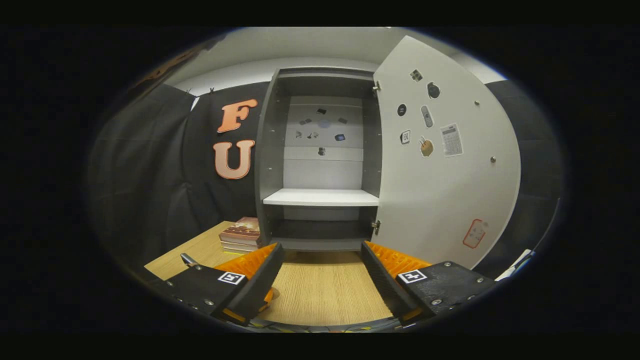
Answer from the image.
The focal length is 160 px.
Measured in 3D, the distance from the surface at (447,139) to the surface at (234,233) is 835 millimeters.
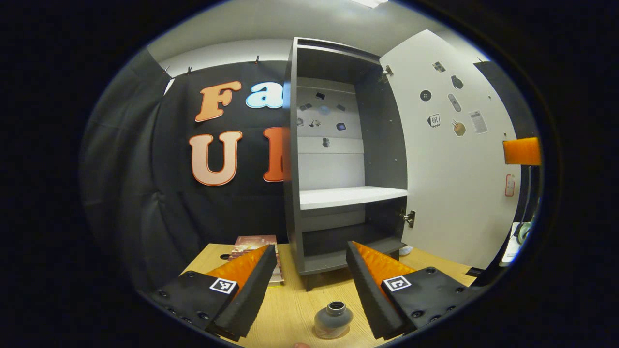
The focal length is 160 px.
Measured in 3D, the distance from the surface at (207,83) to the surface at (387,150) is 1114 millimeters.
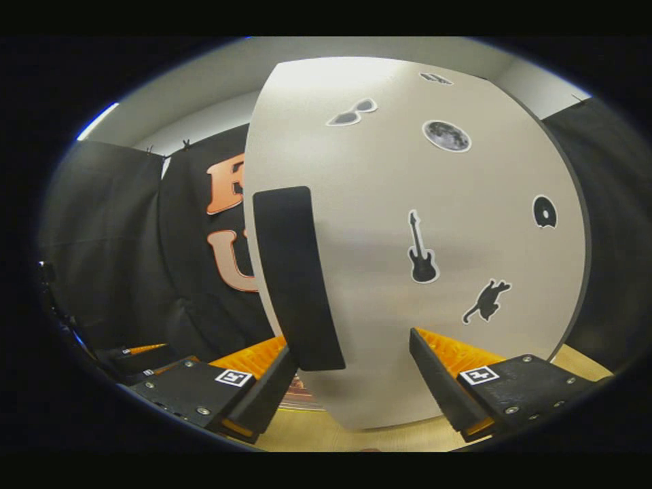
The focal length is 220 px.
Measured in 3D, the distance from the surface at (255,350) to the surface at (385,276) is 107 millimeters.
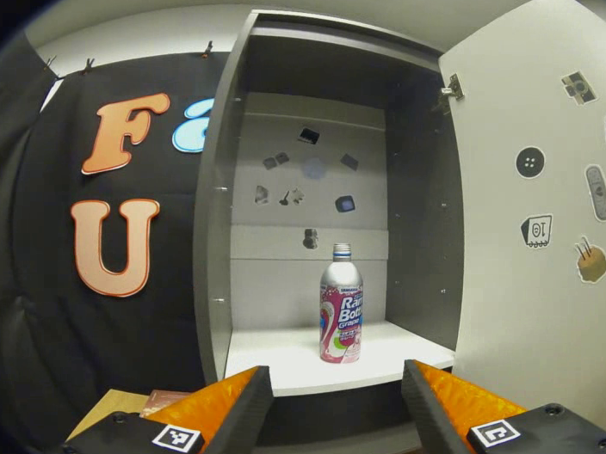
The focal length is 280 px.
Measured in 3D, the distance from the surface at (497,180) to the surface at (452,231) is 135 millimeters.
